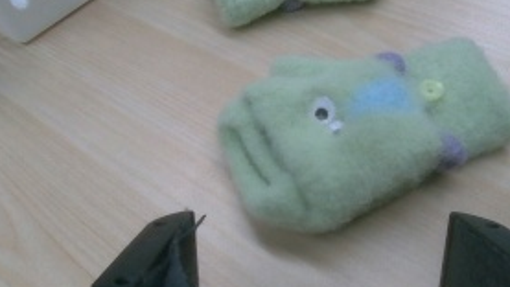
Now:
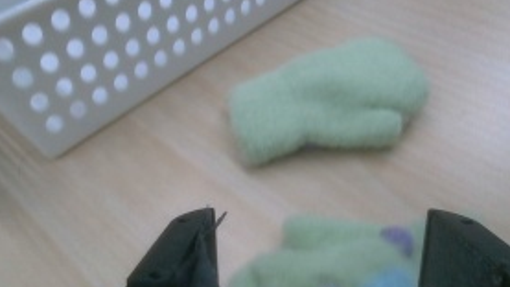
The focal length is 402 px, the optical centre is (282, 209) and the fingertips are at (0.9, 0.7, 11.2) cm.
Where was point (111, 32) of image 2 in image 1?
out of view
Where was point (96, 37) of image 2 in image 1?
out of view
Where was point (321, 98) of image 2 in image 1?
out of view
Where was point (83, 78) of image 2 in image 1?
out of view
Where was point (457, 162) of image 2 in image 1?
[444, 8]
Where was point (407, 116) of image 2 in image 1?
out of view
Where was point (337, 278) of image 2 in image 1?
[330, 88]
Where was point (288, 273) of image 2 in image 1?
[279, 91]
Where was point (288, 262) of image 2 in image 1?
[278, 84]
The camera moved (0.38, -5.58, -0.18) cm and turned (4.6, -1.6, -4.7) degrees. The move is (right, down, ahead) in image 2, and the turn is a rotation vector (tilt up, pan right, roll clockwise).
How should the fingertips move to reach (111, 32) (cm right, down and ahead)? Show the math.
In image 1: out of view, so can't triangulate
Estimated depth ≈ 21.3 cm
Right of the camera ≈ -9.2 cm
Down from the camera ≈ -9.5 cm
From the fingertips = (right, down, depth) − fingertips = (-9.2, -9.5, 21.3) − (0.9, 0.7, 11.2) = (-10.1, -10.2, 10.1) cm
Between the fingers? no
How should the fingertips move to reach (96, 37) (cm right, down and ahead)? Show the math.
In image 1: out of view, so can't triangulate
Estimated depth ≈ 21.0 cm
Right of the camera = (x − centre x) × depth ÷ focal length = (96 − 282) × 21.0 ÷ 402 = -9.7 cm
Down from the camera = (y − centre y) × depth ÷ focal length = (37 − 209) × 21.0 ÷ 402 = -9.0 cm
From the fingertips = (right, down, depth) − fingertips = (-9.7, -9.0, 21.0) − (0.9, 0.7, 11.2) = (-10.6, -9.7, 9.8) cm
Between the fingers? no
